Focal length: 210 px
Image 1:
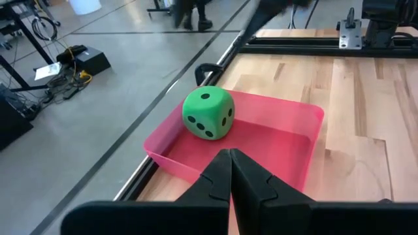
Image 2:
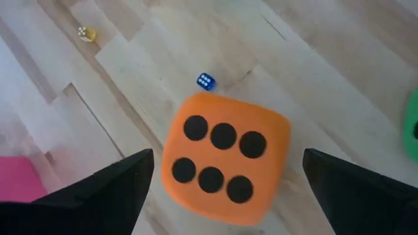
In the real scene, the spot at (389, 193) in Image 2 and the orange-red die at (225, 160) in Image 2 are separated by 8 cm, point to point.
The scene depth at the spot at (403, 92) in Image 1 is 42 cm.
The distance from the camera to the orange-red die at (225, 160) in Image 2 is 13 cm.
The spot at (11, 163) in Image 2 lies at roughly 24 cm from the camera.
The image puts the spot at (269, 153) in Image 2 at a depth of 13 cm.
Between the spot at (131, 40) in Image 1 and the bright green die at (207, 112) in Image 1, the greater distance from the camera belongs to the spot at (131, 40) in Image 1.
